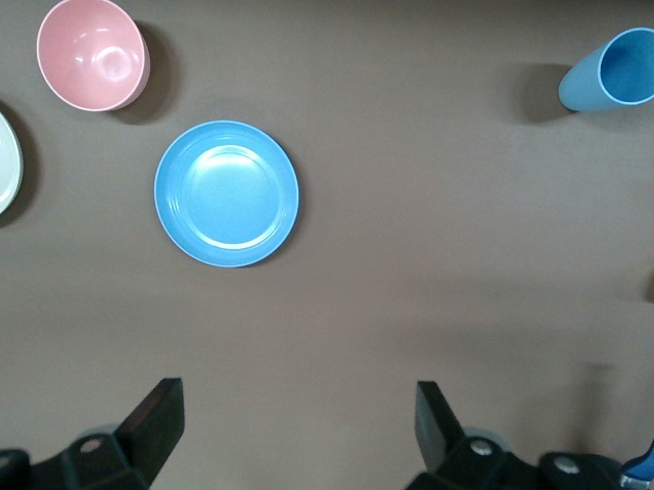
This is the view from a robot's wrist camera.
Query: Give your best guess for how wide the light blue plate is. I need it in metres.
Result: approx. 0.200 m
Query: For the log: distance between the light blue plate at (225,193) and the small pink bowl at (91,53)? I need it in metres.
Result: approx. 0.253 m
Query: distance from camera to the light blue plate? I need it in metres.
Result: approx. 0.549 m
